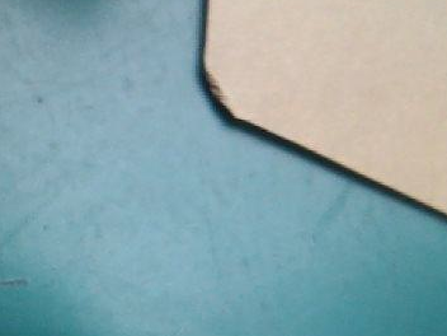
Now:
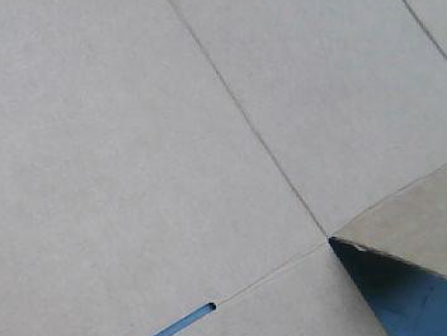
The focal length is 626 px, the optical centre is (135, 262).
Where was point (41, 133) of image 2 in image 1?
out of view
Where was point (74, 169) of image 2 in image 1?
out of view
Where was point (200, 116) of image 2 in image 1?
out of view
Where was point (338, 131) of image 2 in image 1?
out of view
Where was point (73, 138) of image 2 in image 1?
out of view
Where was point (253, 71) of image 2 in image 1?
out of view
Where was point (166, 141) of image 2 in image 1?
out of view
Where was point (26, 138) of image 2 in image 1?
out of view
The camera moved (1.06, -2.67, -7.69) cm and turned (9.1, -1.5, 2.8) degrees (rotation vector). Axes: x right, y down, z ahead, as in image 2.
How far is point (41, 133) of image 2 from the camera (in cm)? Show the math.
Match in image 1: out of view, so can't triangulate
Depth ≈ 27.8 cm
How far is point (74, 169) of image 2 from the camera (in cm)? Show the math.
Match in image 1: out of view, so can't triangulate
Depth ≈ 27.6 cm
